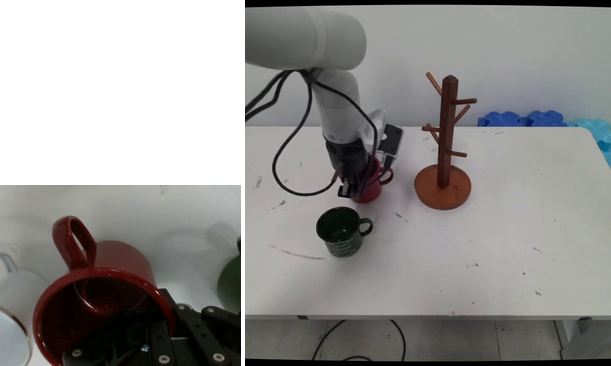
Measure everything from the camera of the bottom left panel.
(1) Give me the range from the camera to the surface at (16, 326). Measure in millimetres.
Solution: ~188 mm
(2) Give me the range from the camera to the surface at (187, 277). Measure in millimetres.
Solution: ~247 mm
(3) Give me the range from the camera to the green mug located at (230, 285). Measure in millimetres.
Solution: ~232 mm
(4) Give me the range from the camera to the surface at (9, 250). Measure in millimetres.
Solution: ~250 mm
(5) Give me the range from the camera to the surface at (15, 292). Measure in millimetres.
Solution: ~212 mm
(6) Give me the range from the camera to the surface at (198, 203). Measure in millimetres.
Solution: ~216 mm
